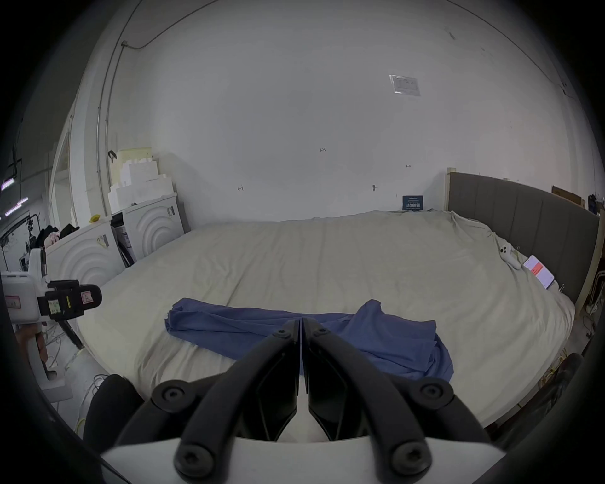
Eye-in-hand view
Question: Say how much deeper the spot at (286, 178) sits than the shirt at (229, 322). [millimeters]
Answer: The gap is 856 mm.

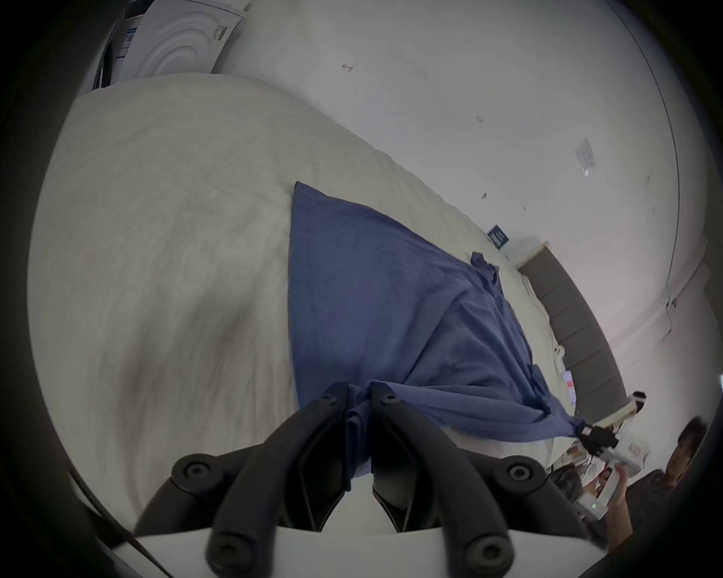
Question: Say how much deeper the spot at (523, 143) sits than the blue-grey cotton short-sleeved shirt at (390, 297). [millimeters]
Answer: The gap is 561 mm.

